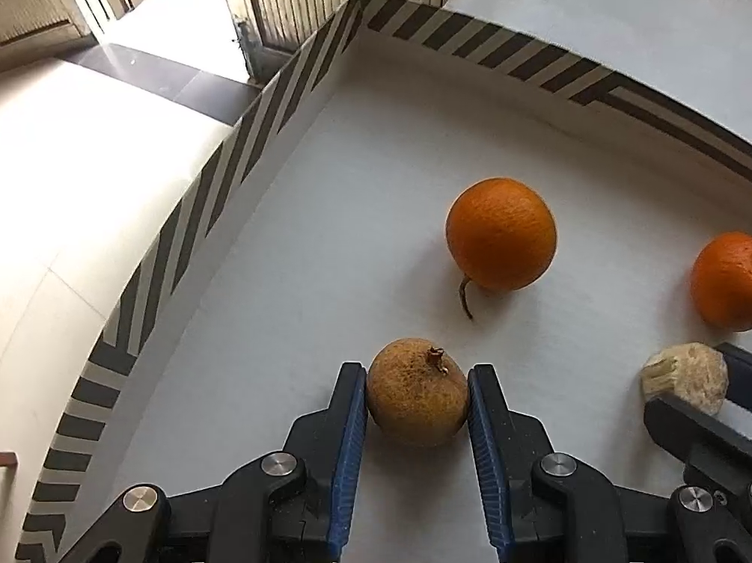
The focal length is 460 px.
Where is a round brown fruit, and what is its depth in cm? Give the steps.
Location: (414, 383)
Opposite edges: (417, 338), (417, 445)
Apparent size = 445 − 338 = 107 px
True size ≈ 2.7 cm
Depth = focal length × true size ÷ apparent size = 460 × 2.7 ÷ 107 = 11.6 cm
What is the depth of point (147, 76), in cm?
118.6
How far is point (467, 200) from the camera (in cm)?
12.3
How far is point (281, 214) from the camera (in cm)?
14.7
